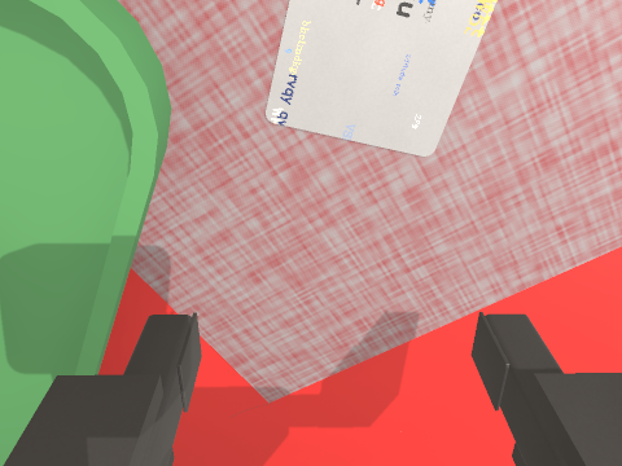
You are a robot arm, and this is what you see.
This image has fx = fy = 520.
i need the depth for the point at 350,260
Use metres. Format: JSON
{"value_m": 0.185}

In this picture, how far from the camera is the point at 460,179 in metres? Format: JSON
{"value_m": 0.169}

At what distance from the camera does the point at 318,278 appear in metres? Format: JSON
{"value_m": 0.189}

What's the distance between the point at 445,12 and the point at 318,278 in metres? Format: JSON
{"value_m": 0.097}

How far from the camera would you say the point at 445,12 is in metres? Format: JSON
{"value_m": 0.140}

Compute the depth of the point at 38,374 in camera coordinates. Use metres. Format: JSON
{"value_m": 0.205}

What is the distance between the camera and the point at 385,262 in metres? Format: JSON
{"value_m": 0.186}

